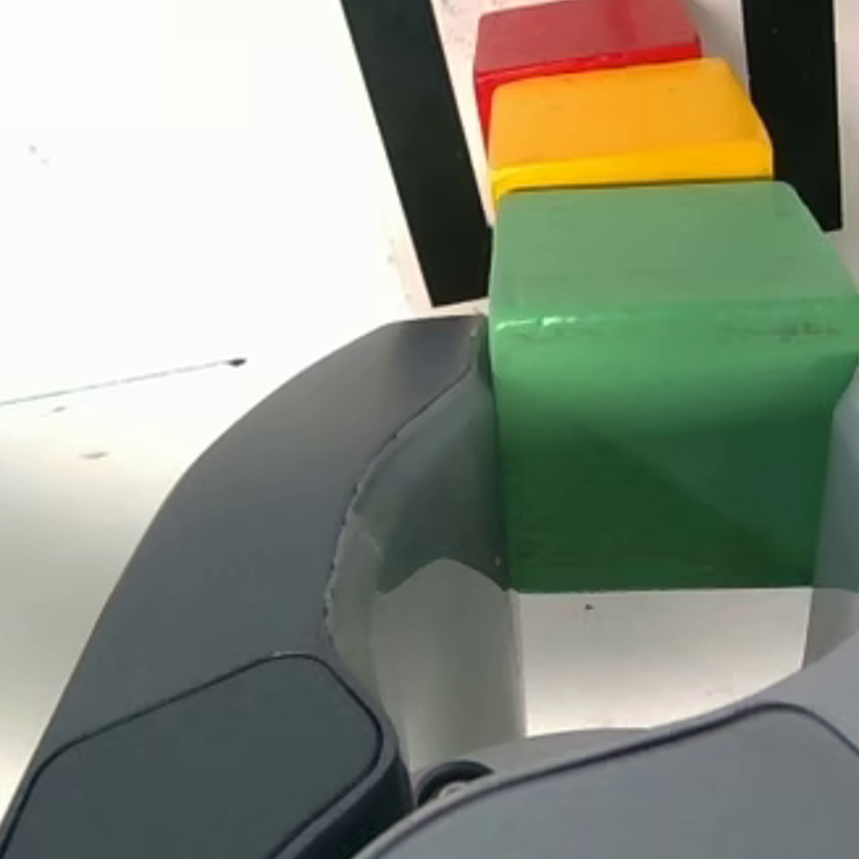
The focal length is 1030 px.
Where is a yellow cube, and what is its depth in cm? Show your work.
Location: (679, 119)
Edge pixels: (489, 144), (758, 115)
Size in pixels = √((758 − 489)² + (144 − 115)²) = 271 px
Actual size ≈ 4.0 cm
Depth = focal length × actual size ÷ size in pixels = 1030 × 4.0 ÷ 271 = 15.2 cm
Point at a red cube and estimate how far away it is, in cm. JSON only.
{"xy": [626, 27], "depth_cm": 18.6}
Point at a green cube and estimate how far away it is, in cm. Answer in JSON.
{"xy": [673, 321], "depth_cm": 10.2}
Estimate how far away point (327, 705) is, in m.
0.07
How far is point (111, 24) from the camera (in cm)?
21.1
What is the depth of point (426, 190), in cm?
23.0
